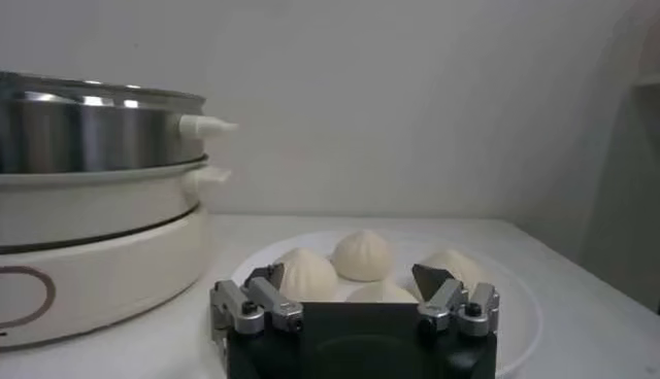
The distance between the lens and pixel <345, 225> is 654 mm.
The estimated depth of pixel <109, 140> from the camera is 284 mm.
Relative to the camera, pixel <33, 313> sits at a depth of 275 mm.
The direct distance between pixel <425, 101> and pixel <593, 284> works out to 412 mm.
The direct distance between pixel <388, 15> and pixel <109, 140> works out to 536 mm.
